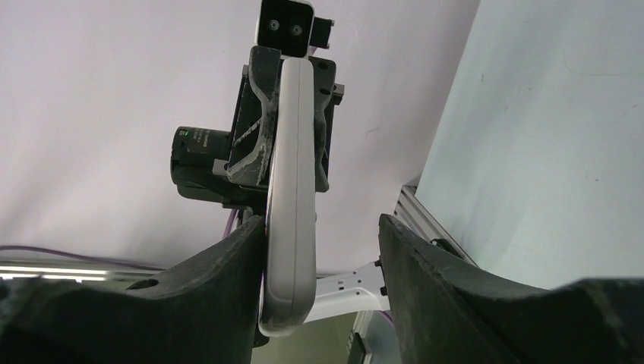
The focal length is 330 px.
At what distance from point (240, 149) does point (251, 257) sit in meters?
0.111

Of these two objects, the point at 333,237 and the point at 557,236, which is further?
the point at 333,237

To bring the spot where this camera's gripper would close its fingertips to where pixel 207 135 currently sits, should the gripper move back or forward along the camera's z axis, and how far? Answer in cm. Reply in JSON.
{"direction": "forward", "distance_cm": 15.2}

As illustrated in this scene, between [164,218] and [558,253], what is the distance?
73.5 cm

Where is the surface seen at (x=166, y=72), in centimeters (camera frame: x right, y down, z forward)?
(-30.0, -21.1, 61.7)

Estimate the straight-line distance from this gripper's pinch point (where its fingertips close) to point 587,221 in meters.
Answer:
0.360

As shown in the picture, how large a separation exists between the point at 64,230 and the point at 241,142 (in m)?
0.743

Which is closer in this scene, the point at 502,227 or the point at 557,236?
the point at 557,236

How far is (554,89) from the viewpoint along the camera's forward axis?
41.9cm

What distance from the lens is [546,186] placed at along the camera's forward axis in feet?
1.357

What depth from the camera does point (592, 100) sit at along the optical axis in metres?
0.369

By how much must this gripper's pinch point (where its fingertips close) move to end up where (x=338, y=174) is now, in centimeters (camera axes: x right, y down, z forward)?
(3.2, -3.9, 61.3)

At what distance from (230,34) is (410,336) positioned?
0.638 m

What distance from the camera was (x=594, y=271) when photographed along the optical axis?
345mm

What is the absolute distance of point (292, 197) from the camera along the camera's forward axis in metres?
0.117

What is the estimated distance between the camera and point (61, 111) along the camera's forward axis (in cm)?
61.8

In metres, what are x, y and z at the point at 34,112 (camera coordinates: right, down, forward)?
(-0.550, -0.134, 0.612)

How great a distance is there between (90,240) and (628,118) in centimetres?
95.4

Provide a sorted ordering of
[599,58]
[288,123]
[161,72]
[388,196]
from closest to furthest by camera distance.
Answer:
1. [288,123]
2. [599,58]
3. [161,72]
4. [388,196]

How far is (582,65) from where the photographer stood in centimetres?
38.5

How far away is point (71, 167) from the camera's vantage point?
663mm

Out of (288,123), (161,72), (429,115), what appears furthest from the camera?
(429,115)

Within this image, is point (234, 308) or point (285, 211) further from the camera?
point (285, 211)

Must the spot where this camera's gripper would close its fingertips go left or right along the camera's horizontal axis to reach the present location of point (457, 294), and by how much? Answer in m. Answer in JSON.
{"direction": "right", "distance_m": 0.026}

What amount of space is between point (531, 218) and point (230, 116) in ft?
1.824

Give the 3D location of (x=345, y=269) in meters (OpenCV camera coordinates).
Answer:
(0.055, 0.234, 0.886)

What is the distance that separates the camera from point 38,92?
60.0cm
